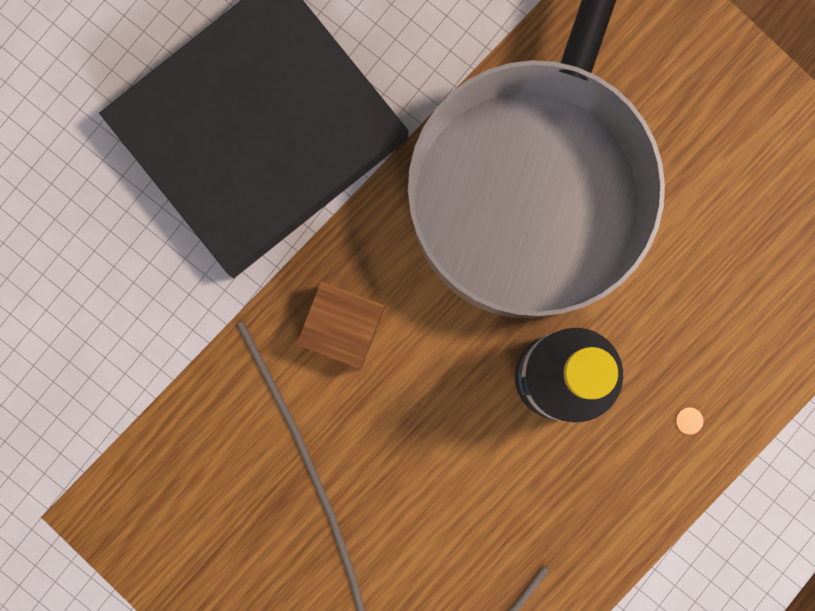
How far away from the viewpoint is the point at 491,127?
1.226 meters

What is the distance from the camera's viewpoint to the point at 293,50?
1189 millimetres

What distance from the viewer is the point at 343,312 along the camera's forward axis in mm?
1176

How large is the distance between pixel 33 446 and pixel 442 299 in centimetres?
30.9

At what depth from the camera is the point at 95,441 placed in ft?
3.996

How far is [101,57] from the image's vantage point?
123.2 cm

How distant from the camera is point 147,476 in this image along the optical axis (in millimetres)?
1217

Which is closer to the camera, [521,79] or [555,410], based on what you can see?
[555,410]

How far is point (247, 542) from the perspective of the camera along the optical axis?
3.984ft

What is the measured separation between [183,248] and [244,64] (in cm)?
14.0

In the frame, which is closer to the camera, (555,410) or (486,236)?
(555,410)

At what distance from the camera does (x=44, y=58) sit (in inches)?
48.51

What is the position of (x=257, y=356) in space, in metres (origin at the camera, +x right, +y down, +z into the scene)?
(-0.107, 0.036, 1.216)

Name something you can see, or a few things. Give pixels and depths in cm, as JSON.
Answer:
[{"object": "box", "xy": [255, 127], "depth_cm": 118.6}, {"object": "cube", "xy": [341, 325], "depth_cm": 117.6}]

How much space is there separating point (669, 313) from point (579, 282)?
6.8cm

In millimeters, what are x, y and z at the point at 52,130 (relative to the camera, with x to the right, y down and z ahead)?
(-255, -126, 1229)

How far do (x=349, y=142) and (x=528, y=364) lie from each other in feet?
0.689
